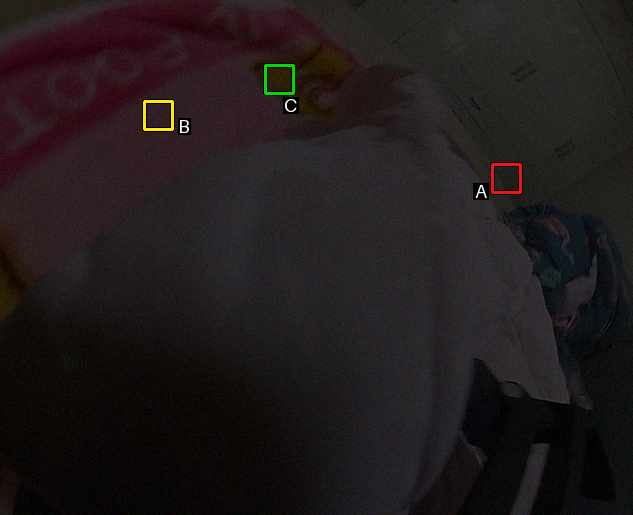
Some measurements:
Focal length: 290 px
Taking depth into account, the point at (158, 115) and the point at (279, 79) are 145 millimetres apart.
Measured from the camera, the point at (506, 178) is 2210 millimetres away.
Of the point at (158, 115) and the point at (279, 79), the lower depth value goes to the point at (158, 115).
